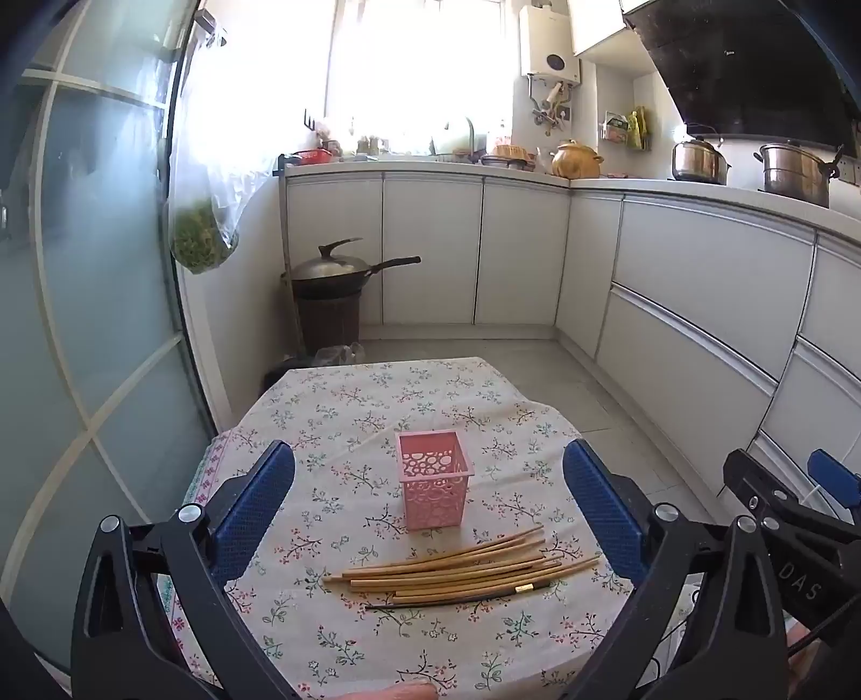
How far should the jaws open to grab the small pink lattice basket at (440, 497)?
Approximately 7.5 centimetres.
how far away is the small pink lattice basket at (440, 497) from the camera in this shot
Approximately 34.4 centimetres.
